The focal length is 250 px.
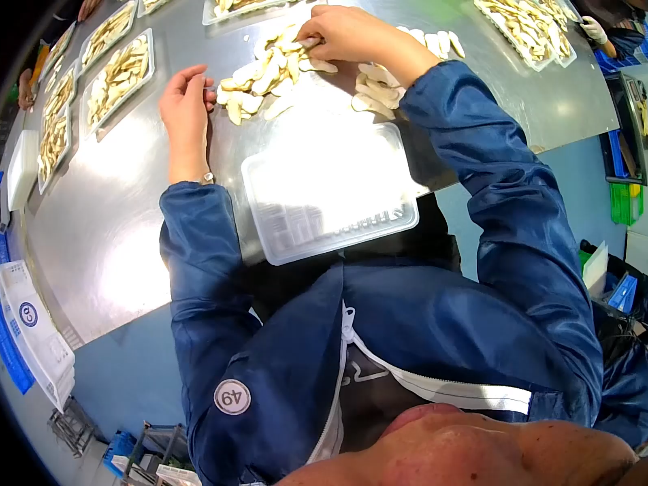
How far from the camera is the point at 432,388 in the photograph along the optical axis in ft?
0.381

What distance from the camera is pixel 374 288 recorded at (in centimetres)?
21.6

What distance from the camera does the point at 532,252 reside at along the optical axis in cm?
16.3

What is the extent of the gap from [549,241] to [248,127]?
38.2cm

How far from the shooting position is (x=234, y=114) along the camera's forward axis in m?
0.301

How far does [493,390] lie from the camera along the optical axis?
9.9 centimetres

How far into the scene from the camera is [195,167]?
272 mm

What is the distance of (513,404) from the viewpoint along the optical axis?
0.089m

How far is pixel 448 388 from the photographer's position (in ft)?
0.363

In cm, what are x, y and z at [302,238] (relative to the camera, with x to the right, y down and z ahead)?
(-3.0, -0.6, 34.5)

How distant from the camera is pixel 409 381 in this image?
0.420 ft

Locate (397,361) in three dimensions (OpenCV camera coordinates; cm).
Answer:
(5.0, 8.4, 15.7)

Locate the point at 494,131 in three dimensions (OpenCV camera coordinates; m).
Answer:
(0.162, -0.112, 0.184)
